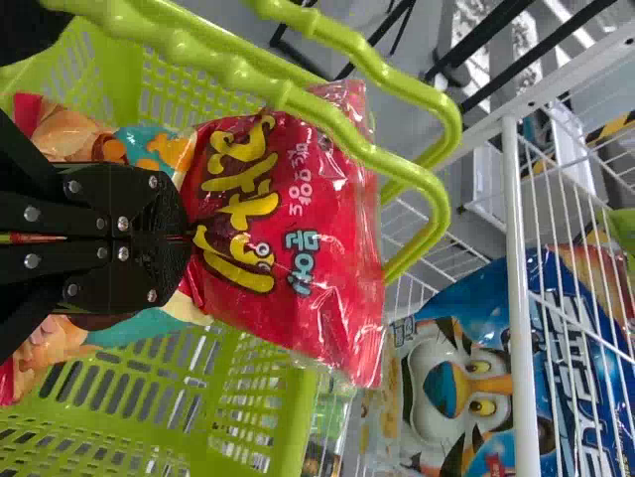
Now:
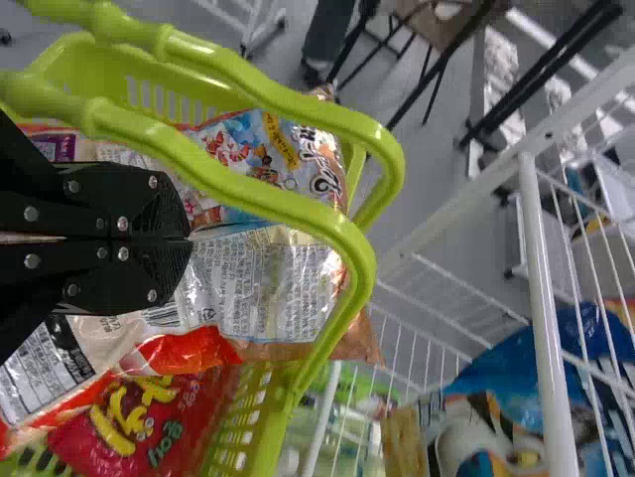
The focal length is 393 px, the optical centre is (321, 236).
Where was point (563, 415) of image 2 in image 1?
[525, 337]
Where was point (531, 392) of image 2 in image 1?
[488, 318]
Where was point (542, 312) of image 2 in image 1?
[515, 260]
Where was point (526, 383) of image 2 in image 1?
[484, 310]
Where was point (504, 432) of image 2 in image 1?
[464, 348]
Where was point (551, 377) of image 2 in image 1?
[519, 309]
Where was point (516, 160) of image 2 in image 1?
[500, 123]
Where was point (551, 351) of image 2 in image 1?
[520, 290]
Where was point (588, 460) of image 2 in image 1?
hidden
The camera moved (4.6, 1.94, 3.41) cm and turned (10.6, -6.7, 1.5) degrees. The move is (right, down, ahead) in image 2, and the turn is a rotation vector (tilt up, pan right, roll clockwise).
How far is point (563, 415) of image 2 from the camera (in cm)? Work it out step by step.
Match in image 1: (525, 337)
Lens distortion: small
Corrected for the turn = (525, 337) rotated by (-10.6, 6.7, -1.5) degrees = (609, 424)
Shift in x = 609 - 563 = 46 px
Pixels from centre = 609 - 321 = 288 px
Depth = (focal length × move right - pixels from centre × move ahead) / shift = (393 × 4.6 - 288 × 3.41) / 46 = (1807.8 - 982.08) / 46 = 825.72 / 46 = 18.0 cm
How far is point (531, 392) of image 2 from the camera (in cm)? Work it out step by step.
Match in image 1: (488, 318)
Lens distortion: small
Corrected for the turn = (488, 318) rotated by (-10.6, 6.7, -1.5) degrees = (561, 400)
Shift in x = 561 - 531 = 30 px
Pixels from centre = 561 - 321 = 240 px
Depth = (focal length × move right - pixels from centre × move ahead) / shift = (393 × 4.6 - 240 × 3.41) / 30 = (1807.8 - 818.4) / 30 = 989.4 / 30 = 33.0 cm
